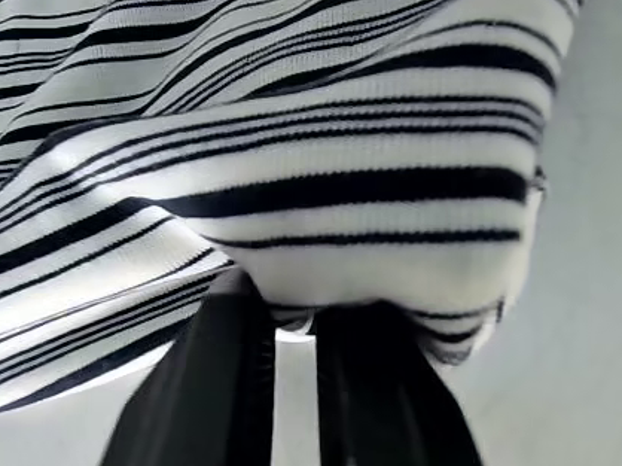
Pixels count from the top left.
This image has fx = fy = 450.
| the surface at column 75, row 350 z-depth | 11.4 centimetres |
| closer to viewer the surface at column 433, row 164 vs the surface at column 171, row 302 | The surface at column 433, row 164 |
| the surface at column 463, row 286 depth | 6.5 centimetres |
